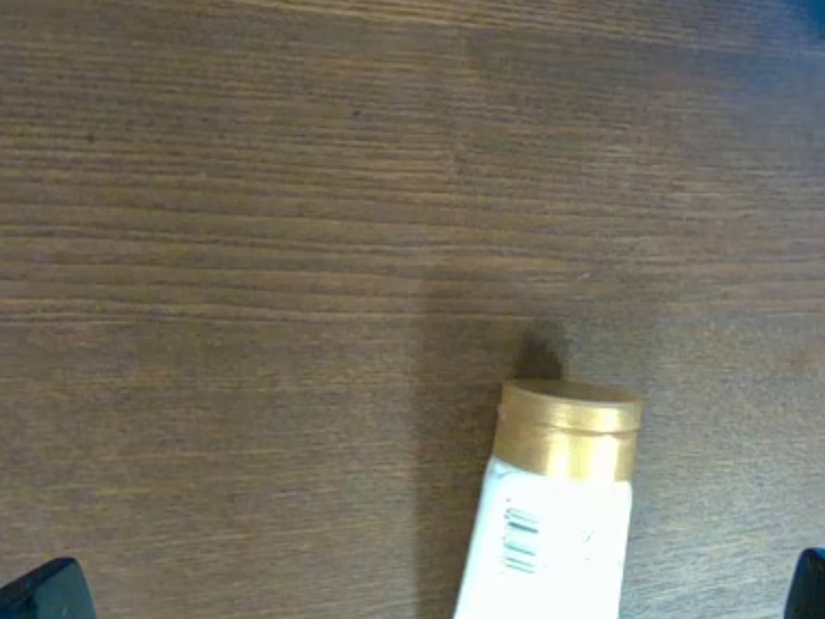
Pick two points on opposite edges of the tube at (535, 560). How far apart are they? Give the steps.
Actual span ~ 5.1 cm
Opposite edges: (470, 554), (621, 568)
Span in pixels = sqrt((621 - 470)**2 + (568 - 554)**2) = 152 px
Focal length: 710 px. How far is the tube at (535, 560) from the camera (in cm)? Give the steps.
Depth = focal length * actual span / span in pixels = 710 * 5.1 / 152 = 23.8 cm
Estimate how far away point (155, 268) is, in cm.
23.2
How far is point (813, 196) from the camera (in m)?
0.295
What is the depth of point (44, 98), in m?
0.220
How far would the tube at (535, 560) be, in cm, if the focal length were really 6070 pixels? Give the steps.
Depth = focal length * actual span / span in pixels = 6070 * 5.1 / 152 = 203.7 cm
